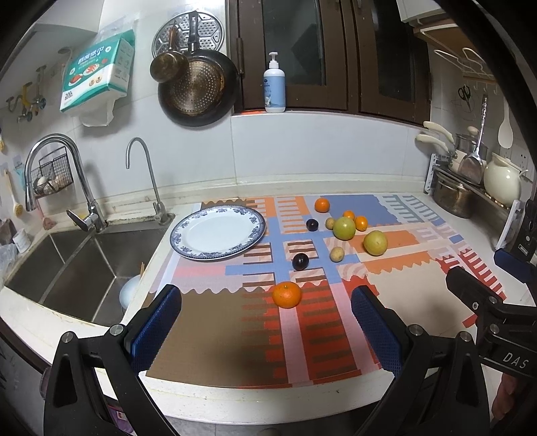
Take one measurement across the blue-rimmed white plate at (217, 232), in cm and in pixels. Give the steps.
Physical size ~ 21.7 cm
Edges: (172, 247), (263, 217)
Size in the image = sqrt((263 - 172)**2 + (247 - 217)**2) = 96 px
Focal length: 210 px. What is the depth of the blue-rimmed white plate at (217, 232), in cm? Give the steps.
Depth = focal length * physical size / size in the image = 210 * 21.7 / 96 = 47.5 cm
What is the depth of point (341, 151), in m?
0.57
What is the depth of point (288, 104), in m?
0.55
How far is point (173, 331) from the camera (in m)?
0.25
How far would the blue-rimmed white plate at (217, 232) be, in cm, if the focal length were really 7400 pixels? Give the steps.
Depth = focal length * physical size / size in the image = 7400 * 21.7 / 96 = 1672.7 cm
